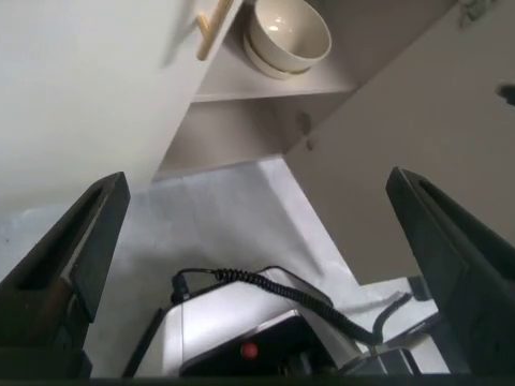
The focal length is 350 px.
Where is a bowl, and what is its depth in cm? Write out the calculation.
Pixel: (287, 34)
Edges: (244, 39), (330, 39)
Span in pixels = 330 - 244 = 86 px
Actual span ≈ 15.5 cm
Distance = focal length * actual span / span in pixels = 350 * 15.5 / 86 = 63.1 cm
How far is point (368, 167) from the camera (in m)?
0.736
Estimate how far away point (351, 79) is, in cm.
70.4
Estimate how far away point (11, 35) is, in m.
0.281
